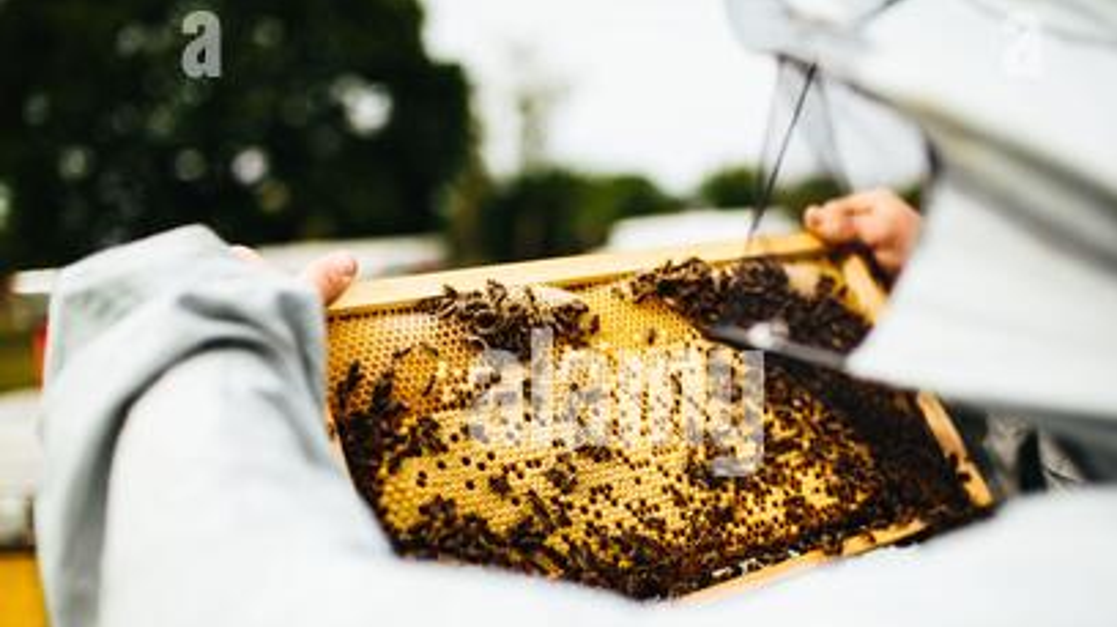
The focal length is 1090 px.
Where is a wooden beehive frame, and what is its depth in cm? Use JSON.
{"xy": [715, 256], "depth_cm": 71.3}
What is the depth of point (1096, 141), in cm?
38.0
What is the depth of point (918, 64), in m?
0.405
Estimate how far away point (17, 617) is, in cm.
76.3
